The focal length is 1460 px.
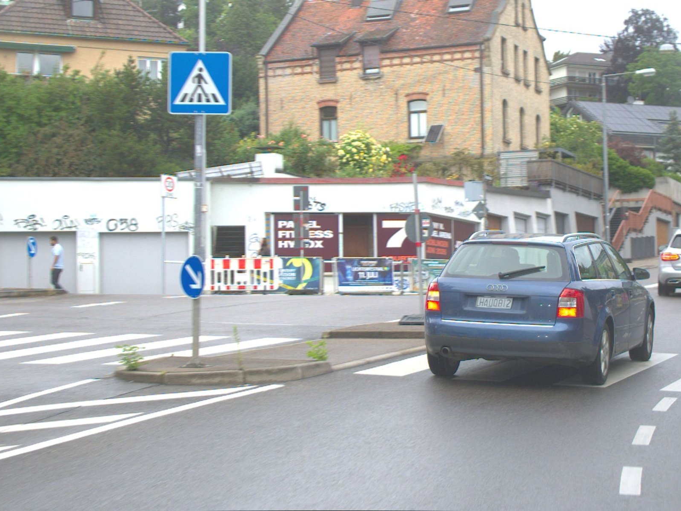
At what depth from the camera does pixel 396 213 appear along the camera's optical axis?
44210 millimetres

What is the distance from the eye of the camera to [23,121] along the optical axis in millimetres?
47969

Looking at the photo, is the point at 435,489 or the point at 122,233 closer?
the point at 435,489

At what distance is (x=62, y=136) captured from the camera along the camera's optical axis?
47314mm

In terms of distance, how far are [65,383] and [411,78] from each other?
57.5 meters

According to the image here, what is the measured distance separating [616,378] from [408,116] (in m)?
56.0

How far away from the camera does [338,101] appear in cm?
7166

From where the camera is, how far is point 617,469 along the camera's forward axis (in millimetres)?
9484

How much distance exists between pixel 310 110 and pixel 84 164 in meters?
26.8

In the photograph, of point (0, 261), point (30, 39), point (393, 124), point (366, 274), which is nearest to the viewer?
point (366, 274)

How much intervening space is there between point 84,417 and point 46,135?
122ft

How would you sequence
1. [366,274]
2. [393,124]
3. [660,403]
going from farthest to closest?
[393,124], [366,274], [660,403]

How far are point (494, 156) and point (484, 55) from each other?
4.80 meters

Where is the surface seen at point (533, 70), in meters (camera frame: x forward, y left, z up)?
(73.01, -9.64, 9.21)

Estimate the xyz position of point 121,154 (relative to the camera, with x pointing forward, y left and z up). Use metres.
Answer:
(46.07, 6.92, 3.18)

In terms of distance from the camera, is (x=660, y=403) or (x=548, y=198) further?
(x=548, y=198)

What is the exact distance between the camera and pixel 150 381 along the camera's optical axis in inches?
537

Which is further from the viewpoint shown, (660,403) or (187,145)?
(187,145)

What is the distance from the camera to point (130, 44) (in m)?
62.2

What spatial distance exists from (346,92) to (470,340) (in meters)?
58.9

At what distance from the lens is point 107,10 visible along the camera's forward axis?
2465 inches

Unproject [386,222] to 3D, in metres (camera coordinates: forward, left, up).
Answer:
(44.05, -1.39, 0.97)

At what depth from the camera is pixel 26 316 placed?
2335cm
